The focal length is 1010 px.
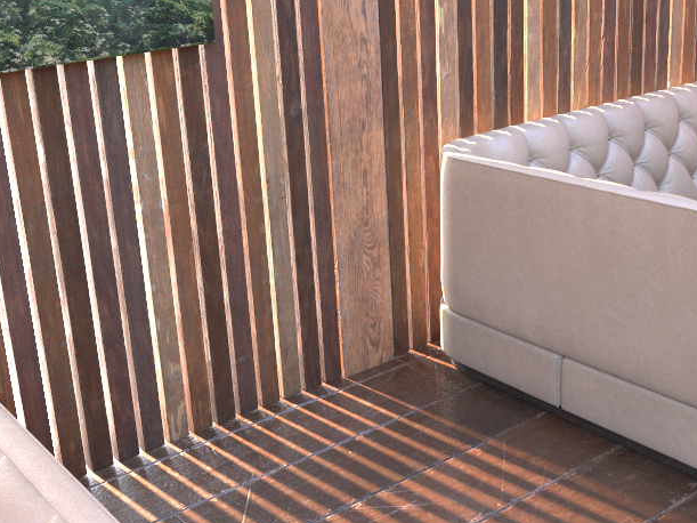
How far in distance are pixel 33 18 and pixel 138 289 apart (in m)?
0.93

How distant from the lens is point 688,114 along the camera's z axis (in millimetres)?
4551

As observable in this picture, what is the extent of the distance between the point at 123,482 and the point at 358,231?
4.09 ft

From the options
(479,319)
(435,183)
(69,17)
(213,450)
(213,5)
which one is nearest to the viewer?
(69,17)

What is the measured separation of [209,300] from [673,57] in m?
2.61

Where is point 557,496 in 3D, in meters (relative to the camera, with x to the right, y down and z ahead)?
(0.63, 0.71, 3.08)

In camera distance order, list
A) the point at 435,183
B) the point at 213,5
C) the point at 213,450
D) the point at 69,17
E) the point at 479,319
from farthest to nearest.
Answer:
the point at 435,183
the point at 479,319
the point at 213,450
the point at 213,5
the point at 69,17

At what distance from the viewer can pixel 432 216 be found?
13.2ft

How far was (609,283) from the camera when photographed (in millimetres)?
3177

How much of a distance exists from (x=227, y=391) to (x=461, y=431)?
0.84 meters

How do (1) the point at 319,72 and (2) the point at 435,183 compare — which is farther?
(2) the point at 435,183

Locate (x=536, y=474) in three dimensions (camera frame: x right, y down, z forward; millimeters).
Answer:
(591, 668, 3202)

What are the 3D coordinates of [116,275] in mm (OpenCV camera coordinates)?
(-756, 46, 3281)

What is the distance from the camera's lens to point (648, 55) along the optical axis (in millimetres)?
4628

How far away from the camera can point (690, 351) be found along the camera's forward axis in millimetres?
2993

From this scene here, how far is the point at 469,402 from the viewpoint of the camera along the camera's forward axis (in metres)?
3.68

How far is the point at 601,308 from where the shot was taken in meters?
3.23

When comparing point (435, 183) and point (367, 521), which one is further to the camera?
point (435, 183)

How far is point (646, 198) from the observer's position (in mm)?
3009

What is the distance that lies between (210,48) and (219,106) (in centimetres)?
19

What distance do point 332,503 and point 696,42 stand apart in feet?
9.86

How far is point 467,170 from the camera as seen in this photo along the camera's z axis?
3.59 meters
